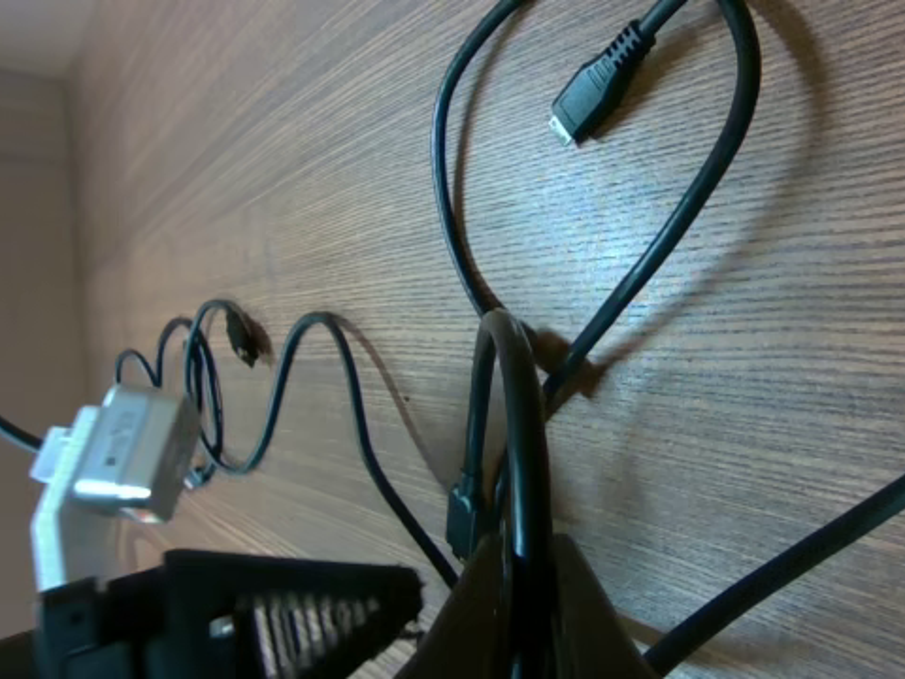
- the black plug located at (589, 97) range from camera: 0.192 m.
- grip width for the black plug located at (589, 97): 0.016 m.
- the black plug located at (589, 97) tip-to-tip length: 0.043 m.
